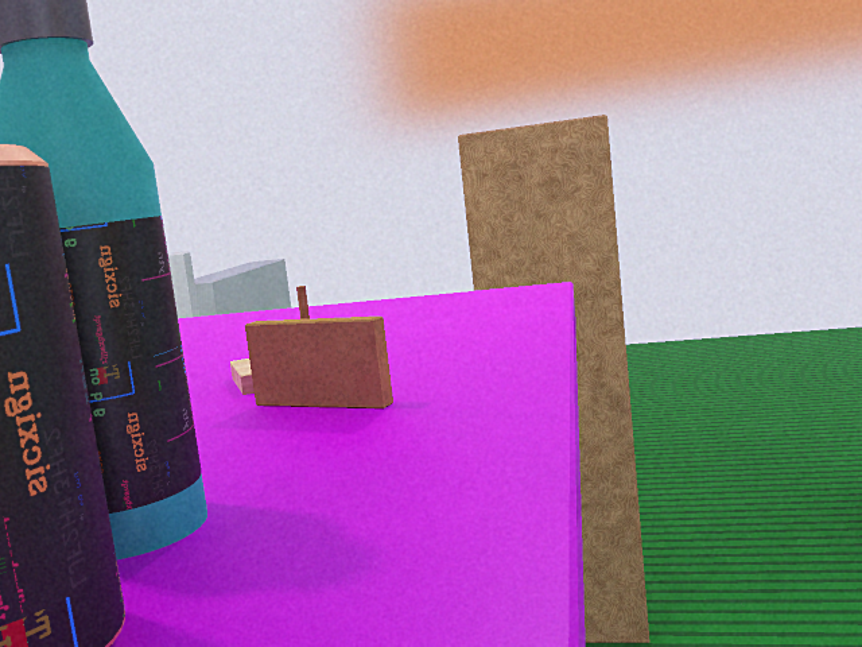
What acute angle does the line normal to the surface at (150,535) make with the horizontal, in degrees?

0 degrees

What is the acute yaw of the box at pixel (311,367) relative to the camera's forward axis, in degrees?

63 degrees

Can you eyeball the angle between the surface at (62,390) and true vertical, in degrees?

0 degrees

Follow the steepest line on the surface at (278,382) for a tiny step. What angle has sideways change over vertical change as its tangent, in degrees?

0 degrees

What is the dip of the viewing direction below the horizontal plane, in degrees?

9 degrees

